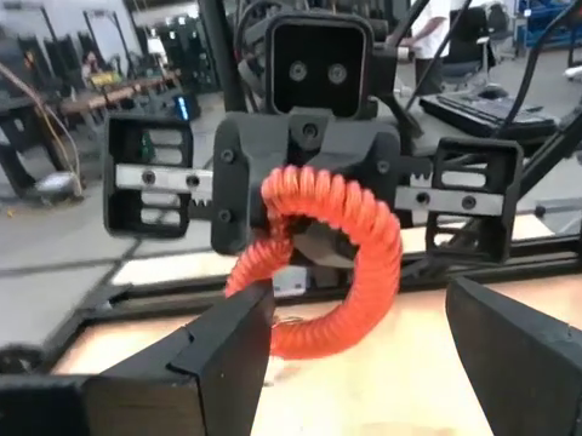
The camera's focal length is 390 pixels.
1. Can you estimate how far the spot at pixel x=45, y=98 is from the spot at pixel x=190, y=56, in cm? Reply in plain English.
The spot at pixel x=190, y=56 and the spot at pixel x=45, y=98 are 218.1 centimeters apart.
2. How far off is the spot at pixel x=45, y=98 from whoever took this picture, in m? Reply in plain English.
The depth of the spot at pixel x=45, y=98 is 3.898 meters.
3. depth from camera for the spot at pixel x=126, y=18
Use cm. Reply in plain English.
The spot at pixel x=126, y=18 appears at a camera distance of 503.9 centimeters.
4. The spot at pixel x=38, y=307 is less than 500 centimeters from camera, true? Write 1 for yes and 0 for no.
1
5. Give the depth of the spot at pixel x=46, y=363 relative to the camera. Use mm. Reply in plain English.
The depth of the spot at pixel x=46, y=363 is 518 millimeters.
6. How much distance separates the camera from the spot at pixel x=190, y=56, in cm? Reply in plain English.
Seen from the camera, the spot at pixel x=190, y=56 lies at a depth of 553.2 centimeters.
